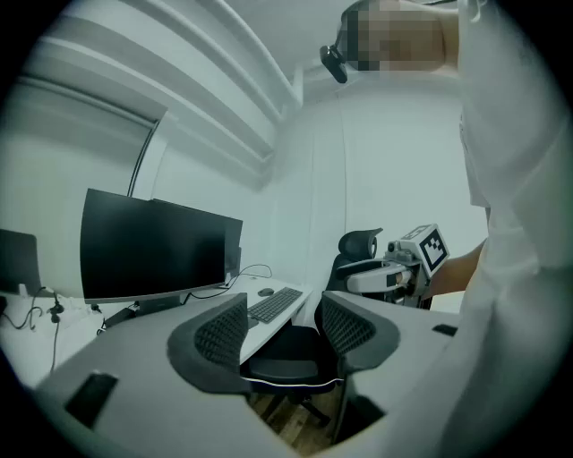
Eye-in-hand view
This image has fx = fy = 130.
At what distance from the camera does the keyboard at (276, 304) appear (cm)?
around 65.9 cm
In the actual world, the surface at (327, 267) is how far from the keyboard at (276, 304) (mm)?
around 601 mm
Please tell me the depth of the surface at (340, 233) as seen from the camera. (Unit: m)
around 1.092 m
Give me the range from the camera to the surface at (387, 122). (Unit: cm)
around 100.7 cm
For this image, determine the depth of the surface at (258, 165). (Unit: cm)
around 137.3 cm
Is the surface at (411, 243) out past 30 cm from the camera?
nope
